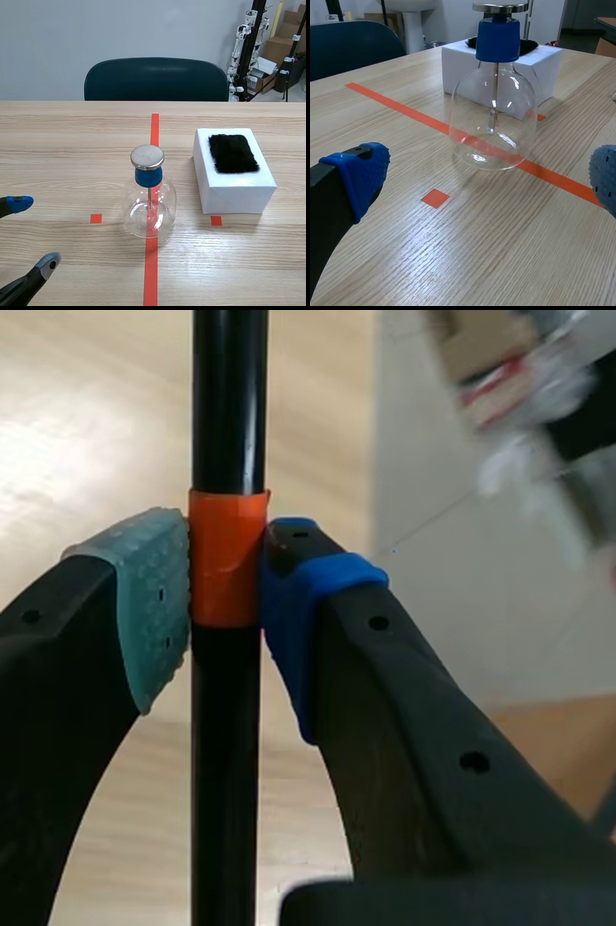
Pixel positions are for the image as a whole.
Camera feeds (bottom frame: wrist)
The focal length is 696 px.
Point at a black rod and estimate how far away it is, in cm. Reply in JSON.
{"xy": [229, 328], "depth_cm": 11.2}
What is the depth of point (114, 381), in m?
0.38
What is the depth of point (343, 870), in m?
0.38
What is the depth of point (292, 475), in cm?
44.0
